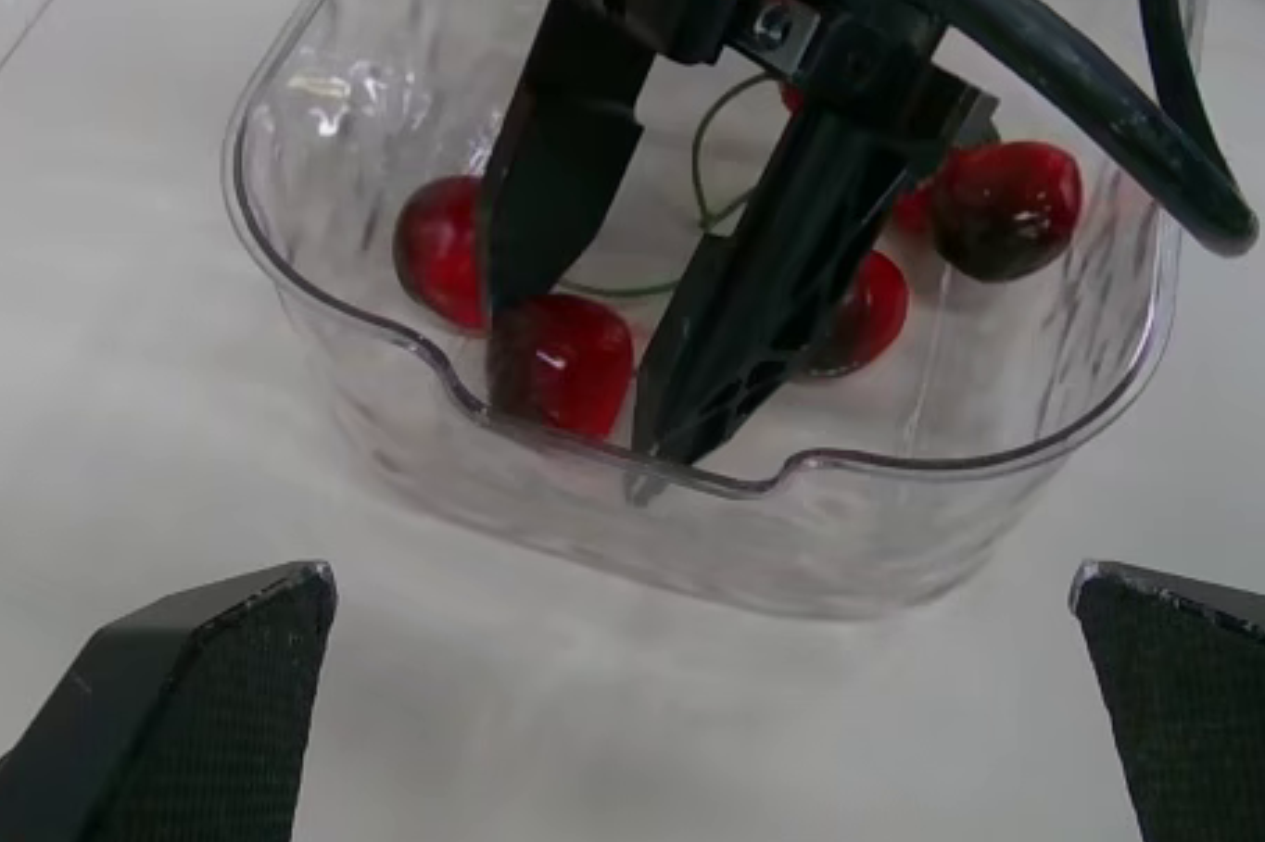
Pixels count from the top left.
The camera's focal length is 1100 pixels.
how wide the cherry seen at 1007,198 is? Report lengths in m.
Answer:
About 0.029m.
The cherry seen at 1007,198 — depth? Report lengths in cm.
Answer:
About 22.3cm.
